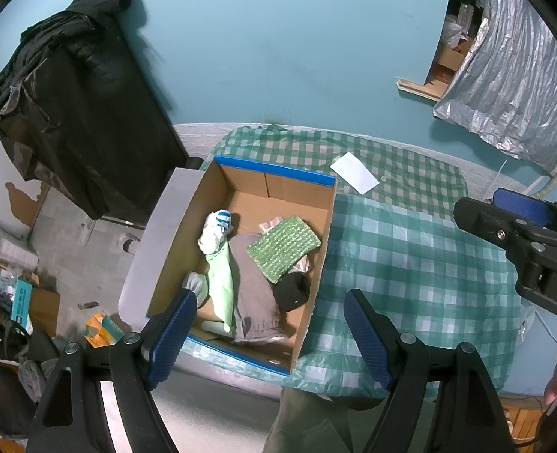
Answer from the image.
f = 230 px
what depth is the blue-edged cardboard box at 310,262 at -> 39.9 centimetres.
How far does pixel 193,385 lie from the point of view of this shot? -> 77.0 centimetres.
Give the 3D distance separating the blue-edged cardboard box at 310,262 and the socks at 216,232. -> 17.3 centimetres.
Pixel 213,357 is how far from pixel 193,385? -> 66.7 centimetres.
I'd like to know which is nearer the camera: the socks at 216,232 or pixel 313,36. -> The socks at 216,232.
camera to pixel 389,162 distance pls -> 87.4 centimetres.
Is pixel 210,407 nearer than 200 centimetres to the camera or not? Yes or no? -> Yes.
